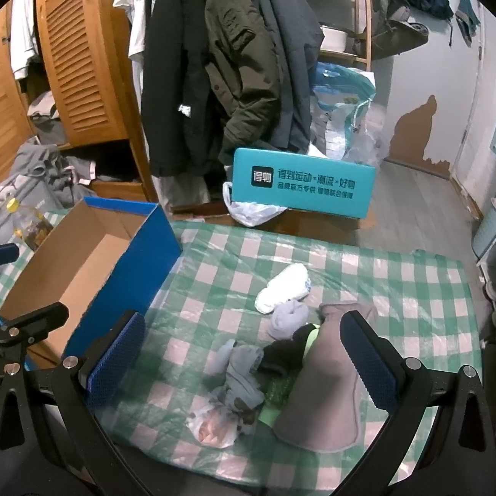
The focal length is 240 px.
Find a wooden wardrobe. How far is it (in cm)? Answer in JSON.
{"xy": [97, 69], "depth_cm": 49.3}
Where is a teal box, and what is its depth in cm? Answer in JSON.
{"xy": [268, 178], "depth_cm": 53.6}
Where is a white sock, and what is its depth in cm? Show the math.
Pixel: (292, 285)
Endpoints: (255, 299), (308, 276)
Apparent size = √((308 - 255)² + (299 - 276)²) = 58 px
True size ≈ 8.6 cm
Depth = focal length × true size / apparent size = 240 × 8.6 / 58 = 35.6 cm
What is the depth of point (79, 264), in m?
0.412
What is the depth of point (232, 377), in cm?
25.2
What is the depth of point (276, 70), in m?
0.388
